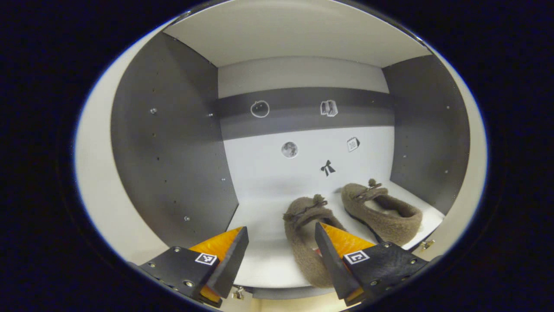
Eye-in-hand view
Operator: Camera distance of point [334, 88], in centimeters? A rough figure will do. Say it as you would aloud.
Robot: twenty-nine centimetres
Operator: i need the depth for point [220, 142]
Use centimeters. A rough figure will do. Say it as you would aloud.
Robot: thirty-one centimetres
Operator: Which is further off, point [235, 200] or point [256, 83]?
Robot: point [235, 200]
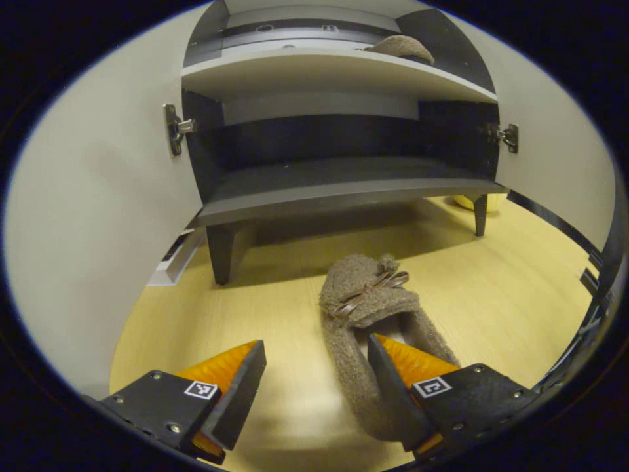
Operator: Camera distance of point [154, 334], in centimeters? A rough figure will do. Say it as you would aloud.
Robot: nineteen centimetres
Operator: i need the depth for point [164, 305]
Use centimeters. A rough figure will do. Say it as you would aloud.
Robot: twenty-four centimetres
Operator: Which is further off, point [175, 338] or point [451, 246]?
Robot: point [451, 246]
